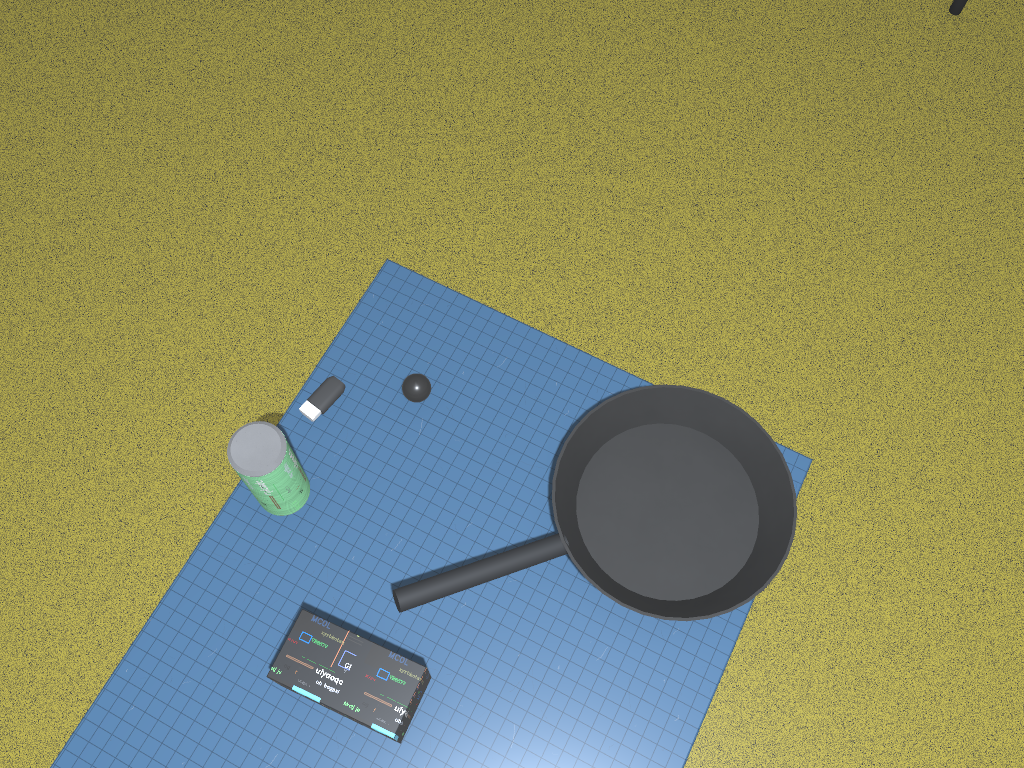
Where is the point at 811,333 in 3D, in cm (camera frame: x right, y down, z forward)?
(59.9, -10.1, 197.7)

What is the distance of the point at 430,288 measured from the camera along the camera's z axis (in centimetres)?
110.4

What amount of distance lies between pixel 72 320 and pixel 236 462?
4.147 feet

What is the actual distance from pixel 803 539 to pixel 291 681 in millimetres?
1192

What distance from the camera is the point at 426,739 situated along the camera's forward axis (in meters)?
0.915

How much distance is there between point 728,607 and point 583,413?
250 mm

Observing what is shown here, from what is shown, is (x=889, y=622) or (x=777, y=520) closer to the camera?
(x=777, y=520)

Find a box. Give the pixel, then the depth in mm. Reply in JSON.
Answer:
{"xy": [350, 675], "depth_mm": 866}

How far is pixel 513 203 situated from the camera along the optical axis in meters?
2.087

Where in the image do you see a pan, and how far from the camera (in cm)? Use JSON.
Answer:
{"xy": [658, 508], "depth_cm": 100.3}

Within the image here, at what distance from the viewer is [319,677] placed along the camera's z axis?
0.865 metres

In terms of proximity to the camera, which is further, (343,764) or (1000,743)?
(1000,743)

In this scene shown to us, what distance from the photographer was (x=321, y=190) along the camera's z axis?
2.091 metres

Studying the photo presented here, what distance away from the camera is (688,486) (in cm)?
101.3

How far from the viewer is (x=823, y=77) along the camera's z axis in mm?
2236

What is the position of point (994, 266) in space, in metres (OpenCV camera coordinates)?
(1.000, -0.243, 2.046)

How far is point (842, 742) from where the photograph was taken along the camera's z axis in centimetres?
166.9

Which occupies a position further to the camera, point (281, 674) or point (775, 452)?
point (775, 452)

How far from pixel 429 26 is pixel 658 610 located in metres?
1.728
